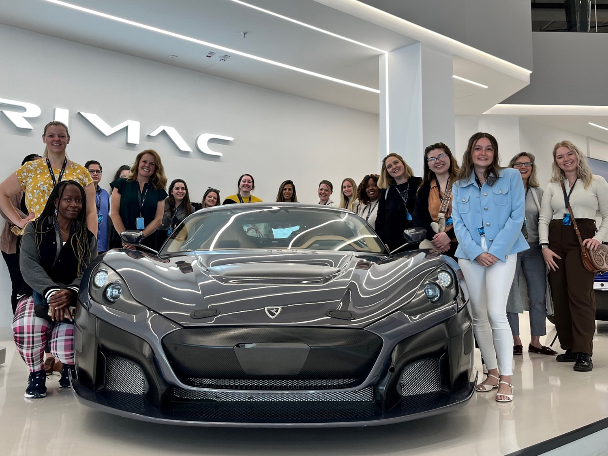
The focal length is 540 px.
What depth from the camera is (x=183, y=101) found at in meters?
7.16

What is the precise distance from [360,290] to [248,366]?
22.6 inches

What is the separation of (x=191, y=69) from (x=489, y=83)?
430 cm

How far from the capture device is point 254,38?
6.19m

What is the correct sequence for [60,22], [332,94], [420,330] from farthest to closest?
1. [332,94]
2. [60,22]
3. [420,330]

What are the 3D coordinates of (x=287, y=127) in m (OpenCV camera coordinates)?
(-0.26, -1.58, 8.43)

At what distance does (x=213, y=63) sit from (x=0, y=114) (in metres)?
2.71

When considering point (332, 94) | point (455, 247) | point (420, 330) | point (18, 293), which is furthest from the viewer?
point (332, 94)

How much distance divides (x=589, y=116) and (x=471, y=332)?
936cm

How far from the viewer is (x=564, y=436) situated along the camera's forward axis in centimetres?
224

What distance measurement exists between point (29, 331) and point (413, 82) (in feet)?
17.3

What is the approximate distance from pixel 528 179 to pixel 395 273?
261 centimetres

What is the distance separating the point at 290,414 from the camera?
191 centimetres

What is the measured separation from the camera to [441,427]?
241 cm

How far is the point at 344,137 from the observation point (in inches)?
366

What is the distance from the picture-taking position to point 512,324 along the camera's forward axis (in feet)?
14.9

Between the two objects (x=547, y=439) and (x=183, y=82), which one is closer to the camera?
(x=547, y=439)

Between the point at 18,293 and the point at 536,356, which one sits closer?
the point at 18,293

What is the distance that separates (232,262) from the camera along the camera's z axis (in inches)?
98.3

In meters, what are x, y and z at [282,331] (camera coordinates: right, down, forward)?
(-0.08, 0.38, 1.97)

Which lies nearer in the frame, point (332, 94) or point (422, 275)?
point (422, 275)

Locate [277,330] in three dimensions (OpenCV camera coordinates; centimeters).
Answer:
(-10, 38, 197)

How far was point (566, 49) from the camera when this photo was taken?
9495 millimetres
